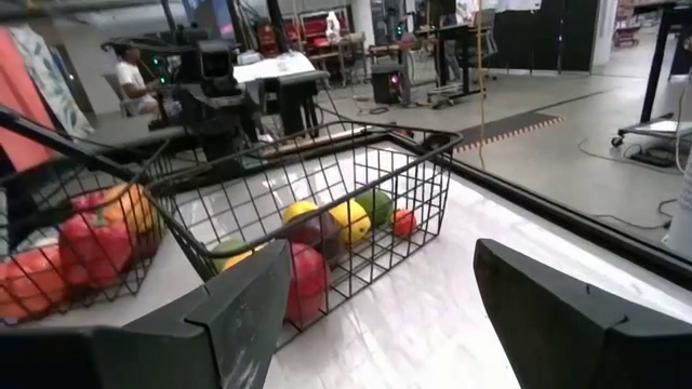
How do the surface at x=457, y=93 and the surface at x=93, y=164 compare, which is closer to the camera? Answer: the surface at x=93, y=164
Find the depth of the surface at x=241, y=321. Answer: ~6.9 centimeters
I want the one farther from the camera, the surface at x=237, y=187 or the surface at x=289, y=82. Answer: the surface at x=289, y=82
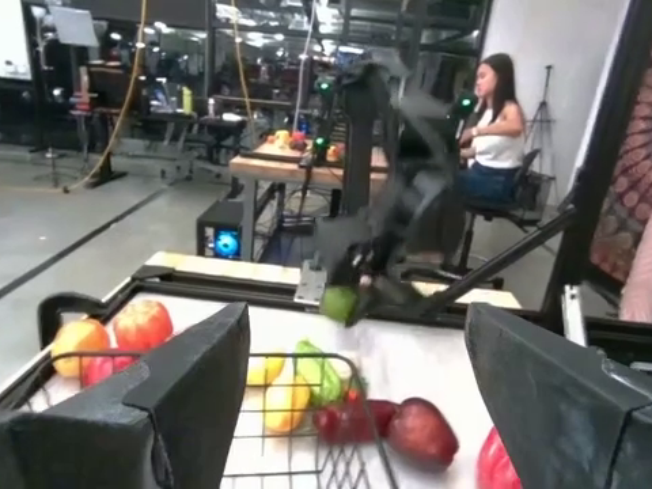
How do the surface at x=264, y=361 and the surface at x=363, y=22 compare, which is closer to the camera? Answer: the surface at x=264, y=361
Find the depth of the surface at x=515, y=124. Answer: ~247.5 centimeters
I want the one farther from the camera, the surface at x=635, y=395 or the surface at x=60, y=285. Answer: the surface at x=60, y=285
